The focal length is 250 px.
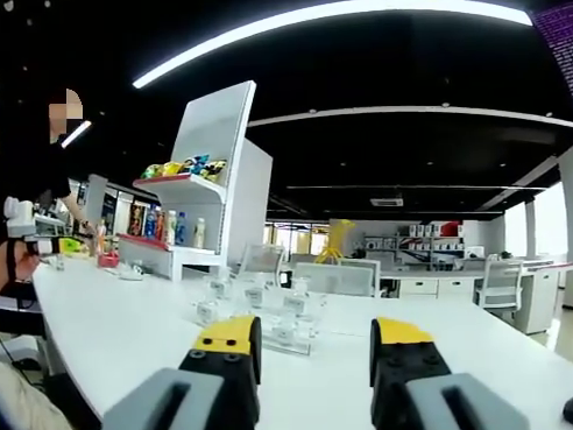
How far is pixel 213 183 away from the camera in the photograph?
1.325 m

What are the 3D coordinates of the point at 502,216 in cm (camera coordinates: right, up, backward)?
(533.2, -12.4, -437.3)

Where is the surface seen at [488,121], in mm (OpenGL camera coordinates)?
(2727, 1261, -2329)

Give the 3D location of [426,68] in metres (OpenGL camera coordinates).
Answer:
(1.452, 1.568, -1.954)

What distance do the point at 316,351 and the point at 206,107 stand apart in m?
1.808

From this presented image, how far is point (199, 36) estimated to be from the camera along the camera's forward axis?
202.2 cm

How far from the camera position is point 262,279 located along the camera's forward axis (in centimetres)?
60.2

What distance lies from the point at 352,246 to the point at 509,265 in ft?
13.485

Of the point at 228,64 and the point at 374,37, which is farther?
the point at 228,64

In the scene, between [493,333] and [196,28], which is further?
[196,28]

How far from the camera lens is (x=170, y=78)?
272.3cm

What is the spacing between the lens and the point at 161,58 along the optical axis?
7.604 ft

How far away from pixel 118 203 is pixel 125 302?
752.5cm

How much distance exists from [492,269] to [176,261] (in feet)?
8.784

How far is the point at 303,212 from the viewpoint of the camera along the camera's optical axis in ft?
18.420

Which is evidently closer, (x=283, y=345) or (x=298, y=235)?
(x=283, y=345)

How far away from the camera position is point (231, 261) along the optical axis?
3286mm

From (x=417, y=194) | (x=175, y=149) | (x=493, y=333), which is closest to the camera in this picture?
(x=493, y=333)

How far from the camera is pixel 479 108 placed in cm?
206.5

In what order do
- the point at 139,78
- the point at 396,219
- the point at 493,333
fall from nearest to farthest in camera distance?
1. the point at 493,333
2. the point at 139,78
3. the point at 396,219

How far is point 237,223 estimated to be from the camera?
3.410 meters

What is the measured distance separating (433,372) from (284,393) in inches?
12.98

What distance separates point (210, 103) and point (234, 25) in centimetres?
75.6
